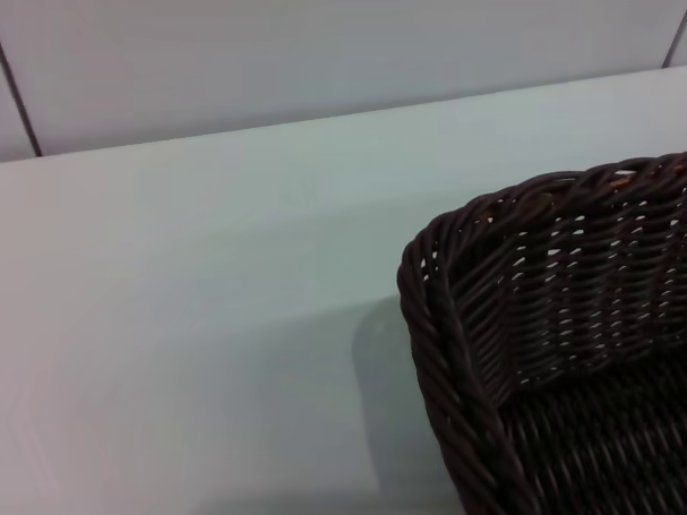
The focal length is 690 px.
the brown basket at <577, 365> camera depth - 33.9 cm
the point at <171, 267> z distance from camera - 37.8 cm
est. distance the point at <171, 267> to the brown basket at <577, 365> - 21.8 cm
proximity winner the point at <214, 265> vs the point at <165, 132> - the point at <214, 265>
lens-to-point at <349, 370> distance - 33.8 cm
